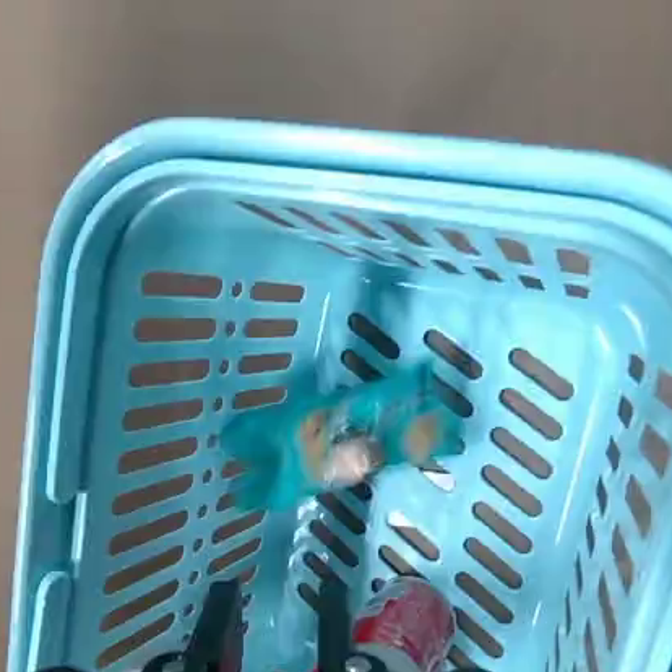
> L/R offset to the bag at pixel [346, 439] from the tips?
24 mm to the right.
> Depth of the bag at pixel [346, 439] from the viewer?
333 mm.
